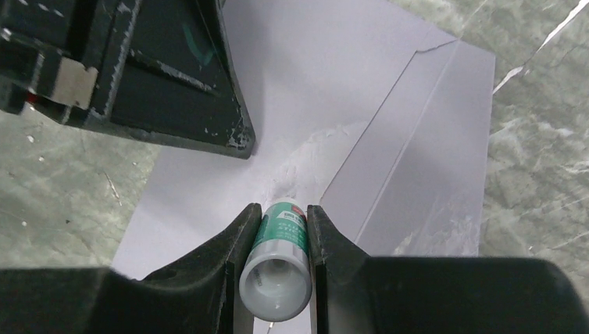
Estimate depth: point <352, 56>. 16.7 cm.
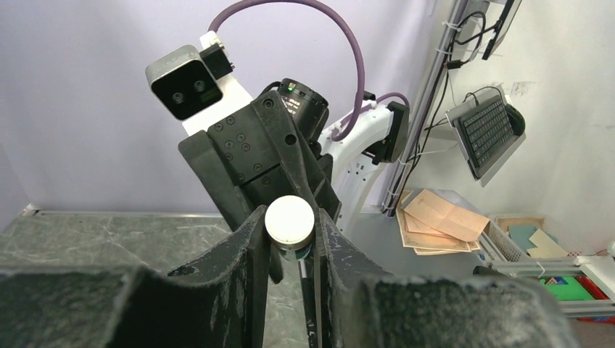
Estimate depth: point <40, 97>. 69.4 cm.
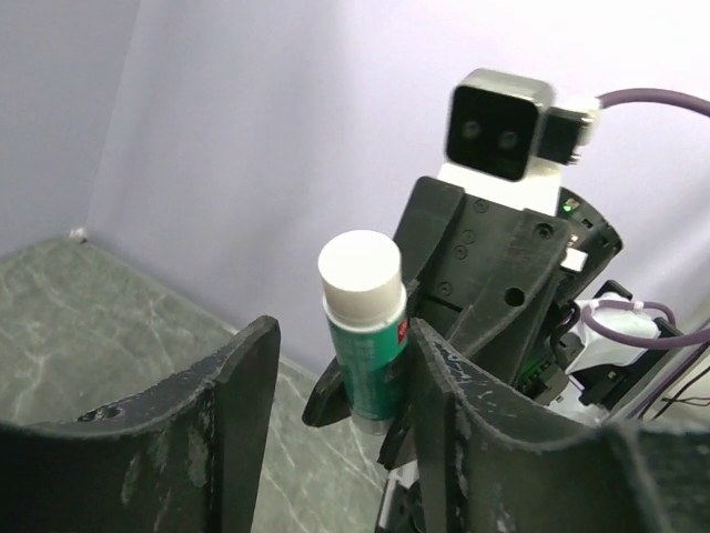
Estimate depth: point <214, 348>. 81.3 cm.
